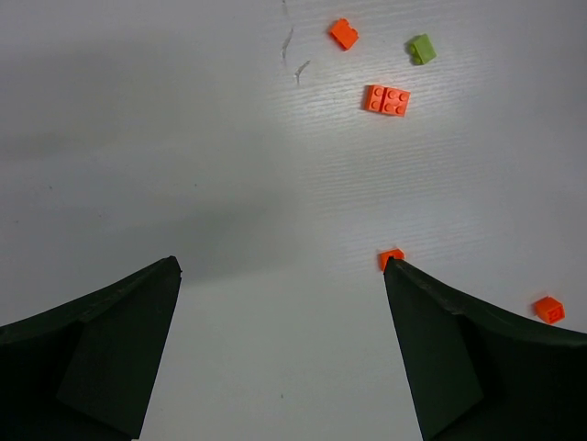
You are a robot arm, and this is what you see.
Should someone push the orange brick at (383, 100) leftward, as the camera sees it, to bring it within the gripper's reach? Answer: Yes.
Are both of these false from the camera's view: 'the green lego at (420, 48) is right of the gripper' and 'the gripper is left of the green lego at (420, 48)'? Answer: No.
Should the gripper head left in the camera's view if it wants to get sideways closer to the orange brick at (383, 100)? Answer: No.
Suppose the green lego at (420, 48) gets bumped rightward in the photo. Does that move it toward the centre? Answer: No.
